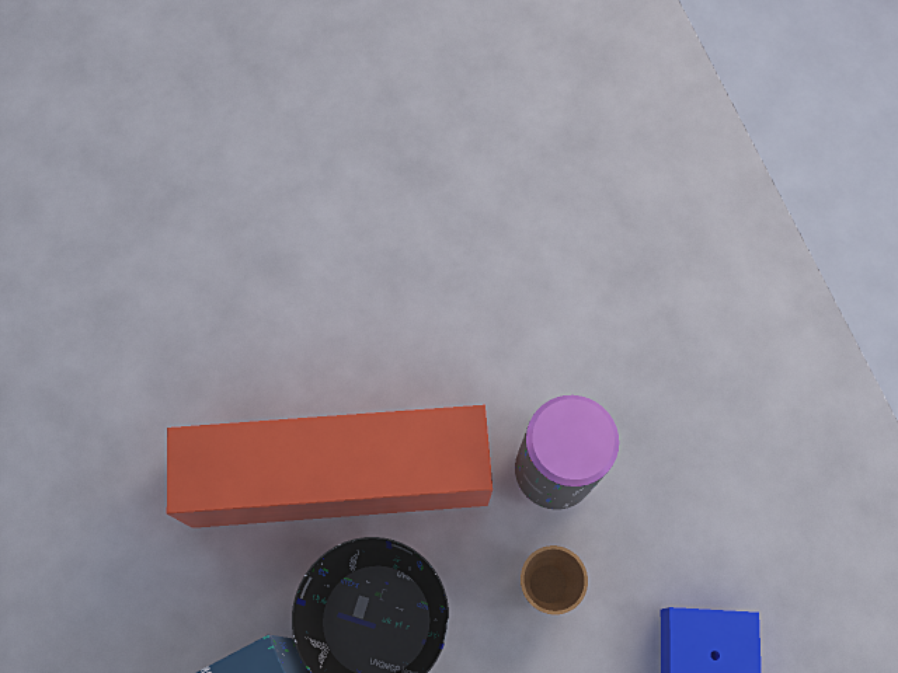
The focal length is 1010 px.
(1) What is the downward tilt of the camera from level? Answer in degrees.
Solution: 72
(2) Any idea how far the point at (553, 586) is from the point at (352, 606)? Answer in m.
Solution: 0.158
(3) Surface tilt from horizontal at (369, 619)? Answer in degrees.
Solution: 0
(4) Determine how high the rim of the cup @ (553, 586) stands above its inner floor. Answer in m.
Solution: 0.045
